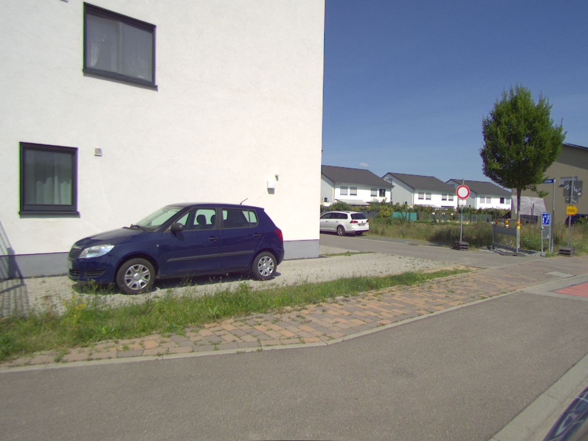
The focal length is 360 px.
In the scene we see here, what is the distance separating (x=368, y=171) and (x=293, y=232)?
2406 inches

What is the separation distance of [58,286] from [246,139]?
5.52 m

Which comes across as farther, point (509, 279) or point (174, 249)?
point (509, 279)

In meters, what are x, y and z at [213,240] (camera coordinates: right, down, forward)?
(-1.44, 0.34, 6.56)

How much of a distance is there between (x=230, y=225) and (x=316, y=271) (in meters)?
2.26

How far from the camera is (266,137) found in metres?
10.2

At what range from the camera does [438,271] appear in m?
8.88

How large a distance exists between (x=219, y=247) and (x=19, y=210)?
3.85 meters

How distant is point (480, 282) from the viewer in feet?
26.0

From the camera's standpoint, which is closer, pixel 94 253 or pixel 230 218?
pixel 94 253

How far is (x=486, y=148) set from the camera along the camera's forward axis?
15137 mm

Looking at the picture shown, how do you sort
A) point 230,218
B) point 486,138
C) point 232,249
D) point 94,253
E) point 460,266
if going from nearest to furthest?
point 94,253
point 232,249
point 230,218
point 460,266
point 486,138

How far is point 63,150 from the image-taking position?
7321 millimetres

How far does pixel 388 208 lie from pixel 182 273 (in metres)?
43.4

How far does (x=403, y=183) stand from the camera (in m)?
71.7

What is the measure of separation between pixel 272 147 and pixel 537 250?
11.4 metres

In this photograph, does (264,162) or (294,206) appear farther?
(294,206)

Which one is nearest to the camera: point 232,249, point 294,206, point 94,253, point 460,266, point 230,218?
point 94,253

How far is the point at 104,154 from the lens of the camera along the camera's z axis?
7.71 metres

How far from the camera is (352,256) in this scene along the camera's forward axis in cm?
1142

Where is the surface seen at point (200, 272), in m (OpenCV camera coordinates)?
(-1.66, 0.89, 6.47)

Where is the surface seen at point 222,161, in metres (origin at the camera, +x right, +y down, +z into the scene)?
(-1.84, -1.46, 9.39)

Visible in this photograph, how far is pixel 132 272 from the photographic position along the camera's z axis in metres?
5.76
